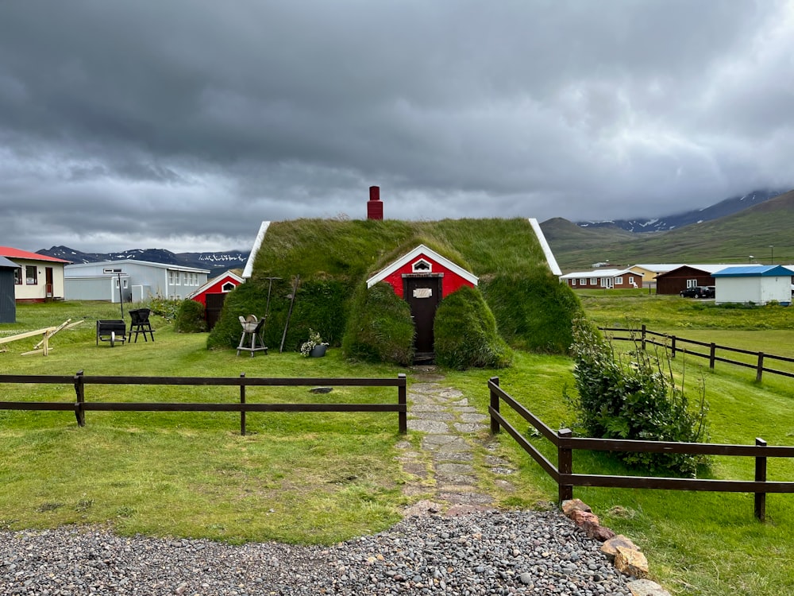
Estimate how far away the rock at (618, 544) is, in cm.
456.2
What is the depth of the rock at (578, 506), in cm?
543.4
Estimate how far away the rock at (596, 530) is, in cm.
489.5
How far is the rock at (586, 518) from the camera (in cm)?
510.9
